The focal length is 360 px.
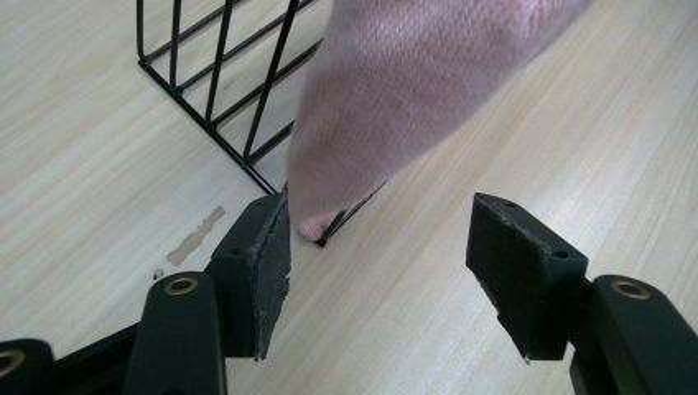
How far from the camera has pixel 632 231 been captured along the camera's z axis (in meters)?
0.221

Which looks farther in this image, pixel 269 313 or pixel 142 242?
pixel 142 242

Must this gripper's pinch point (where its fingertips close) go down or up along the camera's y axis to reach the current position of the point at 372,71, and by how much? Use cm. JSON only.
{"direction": "up", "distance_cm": 3.9}

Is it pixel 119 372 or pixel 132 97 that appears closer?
pixel 119 372

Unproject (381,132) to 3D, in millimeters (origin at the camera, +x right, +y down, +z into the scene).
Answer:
(9, -18, 98)

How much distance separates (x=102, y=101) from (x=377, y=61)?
0.203 meters

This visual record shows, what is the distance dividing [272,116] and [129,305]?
0.130 m

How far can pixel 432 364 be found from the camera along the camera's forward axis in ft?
0.613

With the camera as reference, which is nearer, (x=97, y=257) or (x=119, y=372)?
(x=119, y=372)

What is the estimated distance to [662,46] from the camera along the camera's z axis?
0.269 meters

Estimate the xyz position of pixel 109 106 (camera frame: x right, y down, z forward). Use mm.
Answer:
(-145, -55, 214)

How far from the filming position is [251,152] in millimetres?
211

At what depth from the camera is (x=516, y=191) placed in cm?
22.1

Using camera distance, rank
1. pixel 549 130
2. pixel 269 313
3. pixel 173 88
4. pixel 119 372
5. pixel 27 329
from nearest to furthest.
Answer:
pixel 119 372, pixel 269 313, pixel 27 329, pixel 173 88, pixel 549 130

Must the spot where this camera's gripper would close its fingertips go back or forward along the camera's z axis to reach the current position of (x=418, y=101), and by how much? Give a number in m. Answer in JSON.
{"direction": "back", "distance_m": 0.026}

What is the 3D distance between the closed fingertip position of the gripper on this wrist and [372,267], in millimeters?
91

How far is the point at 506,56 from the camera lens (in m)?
0.078

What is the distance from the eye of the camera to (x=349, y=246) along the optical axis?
20.1cm

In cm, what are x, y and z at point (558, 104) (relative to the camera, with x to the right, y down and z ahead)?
(14.4, -6.4, 24.4)

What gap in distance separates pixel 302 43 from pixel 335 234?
0.132m

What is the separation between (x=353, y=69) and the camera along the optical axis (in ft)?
0.299

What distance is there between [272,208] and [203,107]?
6.07 inches

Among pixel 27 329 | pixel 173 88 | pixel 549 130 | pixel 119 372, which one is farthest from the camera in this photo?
pixel 549 130

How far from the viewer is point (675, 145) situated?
243 mm

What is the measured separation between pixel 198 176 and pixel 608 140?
10.42 inches

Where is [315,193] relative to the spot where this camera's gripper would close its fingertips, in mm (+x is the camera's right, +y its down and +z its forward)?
(-22, -9, 21)

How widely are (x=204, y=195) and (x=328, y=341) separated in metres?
0.105
